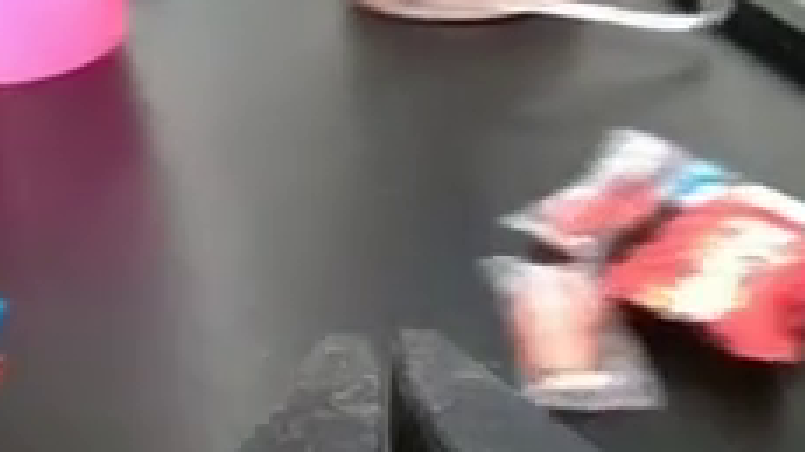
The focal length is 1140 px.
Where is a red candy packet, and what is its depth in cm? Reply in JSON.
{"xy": [586, 369], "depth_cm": 34.5}
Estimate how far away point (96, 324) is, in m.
0.393
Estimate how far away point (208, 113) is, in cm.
53.2
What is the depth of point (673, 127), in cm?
48.0
